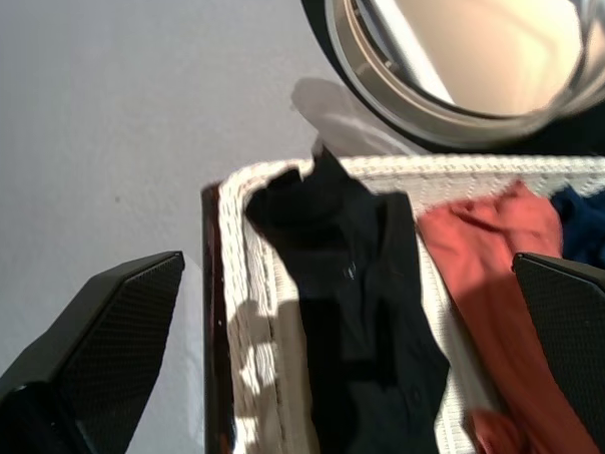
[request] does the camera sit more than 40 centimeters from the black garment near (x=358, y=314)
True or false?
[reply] False.
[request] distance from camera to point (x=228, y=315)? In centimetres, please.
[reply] 26.2 centimeters.
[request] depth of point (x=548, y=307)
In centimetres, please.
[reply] 9.3 centimeters.
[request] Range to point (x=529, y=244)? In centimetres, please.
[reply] 32.2 centimeters.
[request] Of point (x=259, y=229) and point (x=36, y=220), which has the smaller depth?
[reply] Point (x=259, y=229).
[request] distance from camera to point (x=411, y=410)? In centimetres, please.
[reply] 28.2 centimeters.
